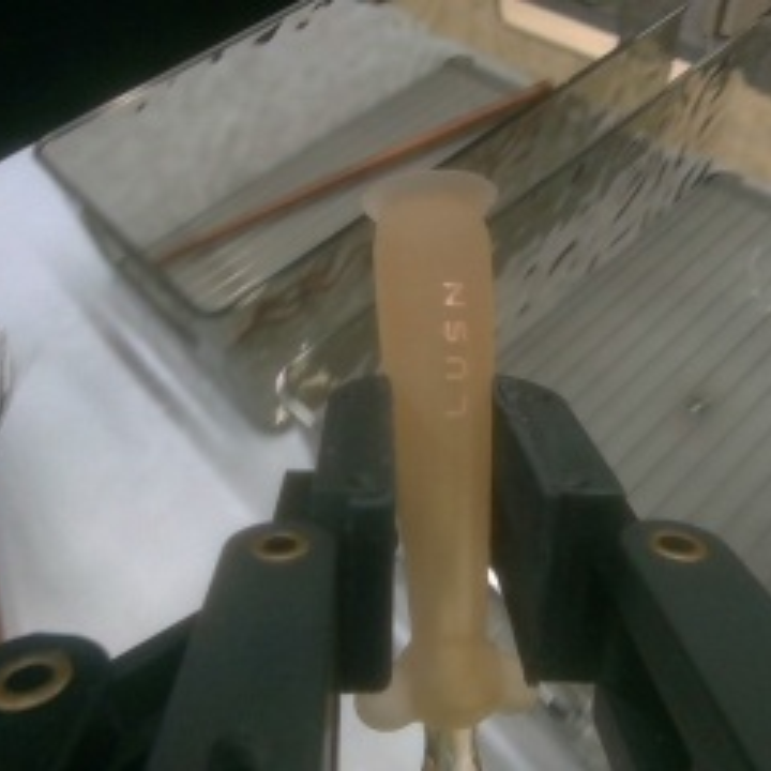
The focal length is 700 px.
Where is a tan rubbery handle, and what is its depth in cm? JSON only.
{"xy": [457, 682], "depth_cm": 8.1}
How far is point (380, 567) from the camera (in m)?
0.072
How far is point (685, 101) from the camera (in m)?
0.288
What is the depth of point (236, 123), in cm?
36.5
